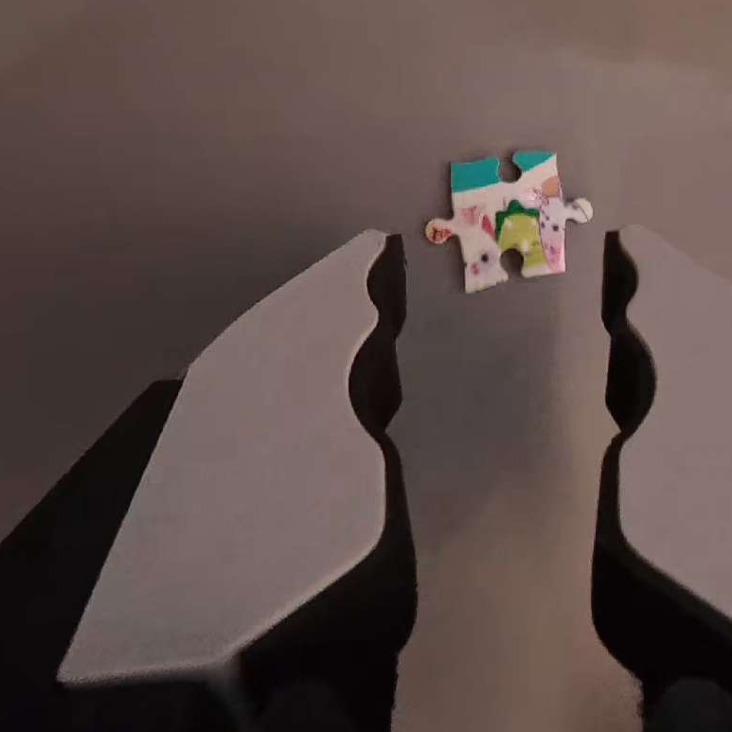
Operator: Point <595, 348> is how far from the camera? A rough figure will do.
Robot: about 169 mm
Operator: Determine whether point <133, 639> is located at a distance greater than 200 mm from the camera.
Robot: no
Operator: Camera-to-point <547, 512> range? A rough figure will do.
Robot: about 171 mm
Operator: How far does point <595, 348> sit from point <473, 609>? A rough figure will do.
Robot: about 63 mm
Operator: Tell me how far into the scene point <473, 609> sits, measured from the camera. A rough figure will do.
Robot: about 172 mm
